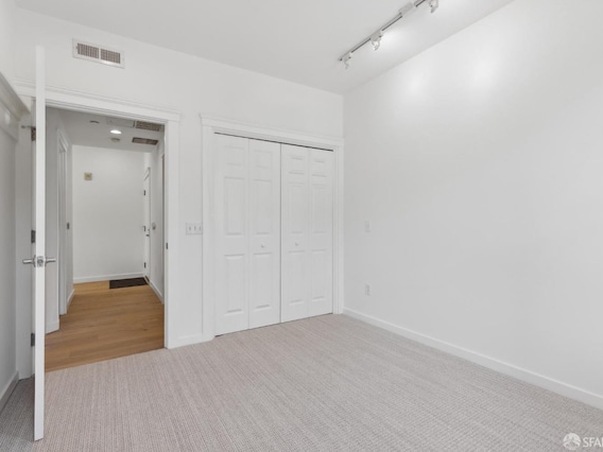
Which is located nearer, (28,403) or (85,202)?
(28,403)

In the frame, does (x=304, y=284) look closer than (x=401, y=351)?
No

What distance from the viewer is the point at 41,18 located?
235cm

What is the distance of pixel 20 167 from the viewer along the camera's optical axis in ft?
7.55

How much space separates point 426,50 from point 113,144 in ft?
15.1

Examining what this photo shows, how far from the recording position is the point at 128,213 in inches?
244

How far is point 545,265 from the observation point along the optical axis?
2.20m

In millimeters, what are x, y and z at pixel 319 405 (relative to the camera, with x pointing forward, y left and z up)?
(1968, -108, -1114)

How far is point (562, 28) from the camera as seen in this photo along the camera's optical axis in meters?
2.10

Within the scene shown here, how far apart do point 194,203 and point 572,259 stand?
290 cm

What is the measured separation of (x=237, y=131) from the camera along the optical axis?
316 centimetres

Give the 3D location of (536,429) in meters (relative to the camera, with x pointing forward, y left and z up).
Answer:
(1.76, -1.28, -1.11)

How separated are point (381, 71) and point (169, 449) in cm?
357

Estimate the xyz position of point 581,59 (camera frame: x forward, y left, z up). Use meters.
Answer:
(2.03, -1.75, 1.04)

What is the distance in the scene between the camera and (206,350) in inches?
109

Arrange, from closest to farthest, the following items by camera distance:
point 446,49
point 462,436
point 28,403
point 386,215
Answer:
point 462,436
point 28,403
point 446,49
point 386,215

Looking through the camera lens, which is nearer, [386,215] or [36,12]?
[36,12]

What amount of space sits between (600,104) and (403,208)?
60.9 inches

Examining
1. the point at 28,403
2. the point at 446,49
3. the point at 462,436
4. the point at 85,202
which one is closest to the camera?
the point at 462,436

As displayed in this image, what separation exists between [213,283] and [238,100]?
6.06 ft

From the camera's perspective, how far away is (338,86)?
366 cm

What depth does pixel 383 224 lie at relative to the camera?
3372mm

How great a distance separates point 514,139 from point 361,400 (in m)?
2.12
